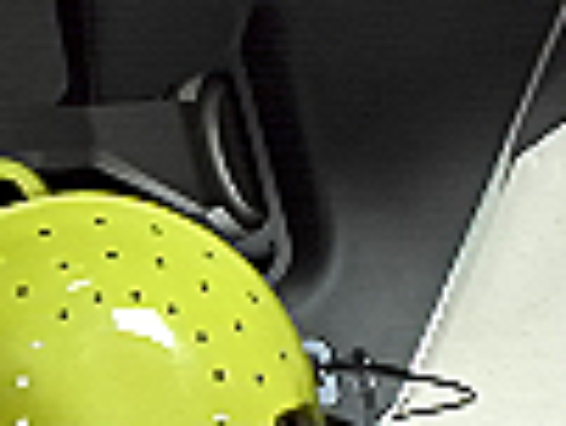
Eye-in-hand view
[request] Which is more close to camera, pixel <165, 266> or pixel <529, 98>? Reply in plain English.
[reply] The nearer to the camera, of pixel <165, 266> and pixel <529, 98>, is pixel <165, 266>.
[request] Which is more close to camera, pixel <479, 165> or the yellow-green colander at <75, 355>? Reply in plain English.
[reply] The nearer to the camera, of pixel <479, 165> and the yellow-green colander at <75, 355>, is the yellow-green colander at <75, 355>.
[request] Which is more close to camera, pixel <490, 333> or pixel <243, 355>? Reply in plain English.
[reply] The nearer to the camera, of pixel <490, 333> and pixel <243, 355>, is pixel <243, 355>.
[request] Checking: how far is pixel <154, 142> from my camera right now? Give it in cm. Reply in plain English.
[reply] Relative to the camera, pixel <154, 142> sits at a depth of 32.4 cm.
